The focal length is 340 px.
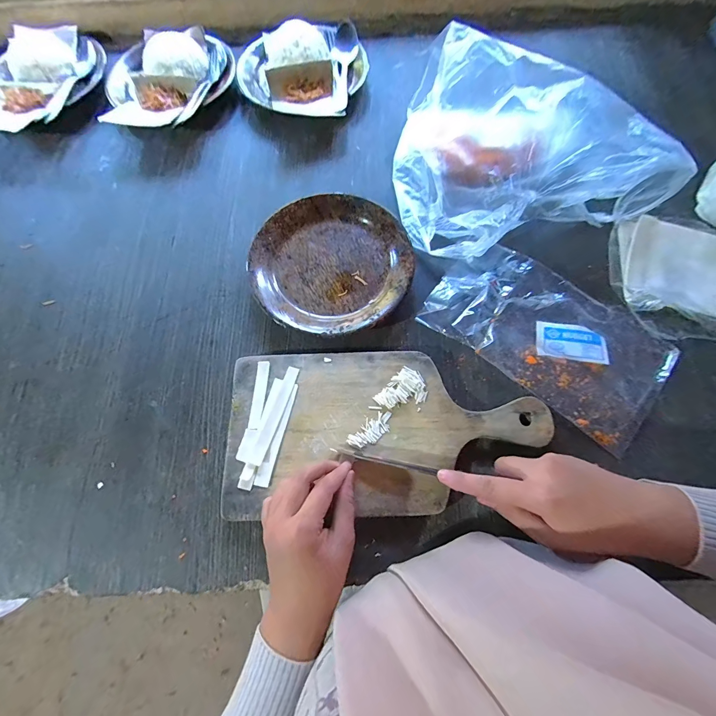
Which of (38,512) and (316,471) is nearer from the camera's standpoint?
(316,471)

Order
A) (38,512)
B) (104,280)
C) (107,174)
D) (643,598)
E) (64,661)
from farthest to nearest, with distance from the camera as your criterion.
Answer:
1. (64,661)
2. (107,174)
3. (104,280)
4. (38,512)
5. (643,598)

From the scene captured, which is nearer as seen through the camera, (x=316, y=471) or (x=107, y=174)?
(x=316, y=471)

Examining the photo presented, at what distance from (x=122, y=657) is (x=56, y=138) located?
4.640 feet

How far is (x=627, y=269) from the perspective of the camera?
1.275 feet

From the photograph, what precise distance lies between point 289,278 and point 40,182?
16.20 inches

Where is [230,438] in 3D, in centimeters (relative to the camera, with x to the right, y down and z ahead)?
(-12.6, 8.0, 33.7)

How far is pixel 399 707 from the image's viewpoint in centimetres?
17.9

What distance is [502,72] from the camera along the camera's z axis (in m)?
0.378

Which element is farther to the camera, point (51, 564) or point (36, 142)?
point (36, 142)

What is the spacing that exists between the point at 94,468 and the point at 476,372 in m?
0.407

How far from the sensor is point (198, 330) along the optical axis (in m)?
0.391

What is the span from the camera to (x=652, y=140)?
0.374 metres

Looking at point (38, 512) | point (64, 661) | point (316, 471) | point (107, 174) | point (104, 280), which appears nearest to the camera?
point (316, 471)

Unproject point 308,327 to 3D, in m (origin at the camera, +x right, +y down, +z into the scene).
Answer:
(-0.053, -0.032, 0.363)

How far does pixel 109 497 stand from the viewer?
13.24 inches

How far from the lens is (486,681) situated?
17.8cm

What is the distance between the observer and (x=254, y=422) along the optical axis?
0.339m

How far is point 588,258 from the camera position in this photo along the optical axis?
41.0 cm

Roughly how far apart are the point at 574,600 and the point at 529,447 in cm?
14.1

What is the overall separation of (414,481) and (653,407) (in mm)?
258

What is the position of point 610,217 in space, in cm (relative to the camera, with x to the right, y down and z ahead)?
(30.7, -17.1, 41.4)

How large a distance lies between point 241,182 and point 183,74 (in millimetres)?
198
